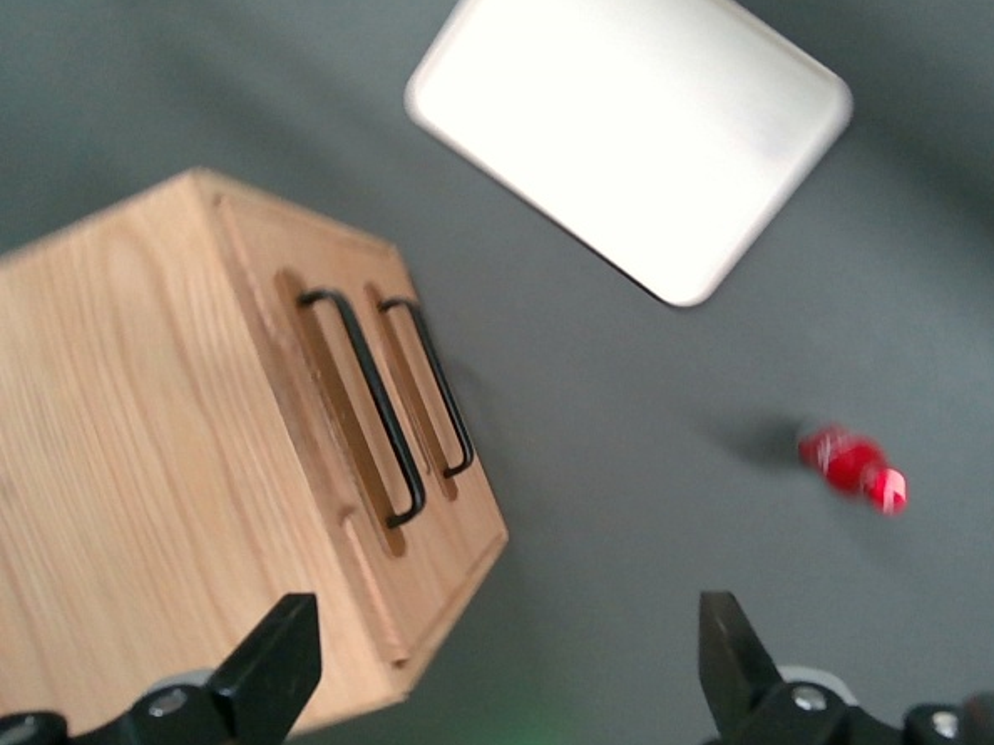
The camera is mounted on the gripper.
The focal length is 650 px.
sideways move needed to align with the handle near [322, 293]?
A) left by 14.0 centimetres
B) right by 14.0 centimetres
A
What is the remaining forward travel for the fingers to reach the handle near [322, 293]?
A) 14.5 centimetres
B) 40.8 centimetres
C) 28.9 centimetres
D) 20.4 centimetres
C
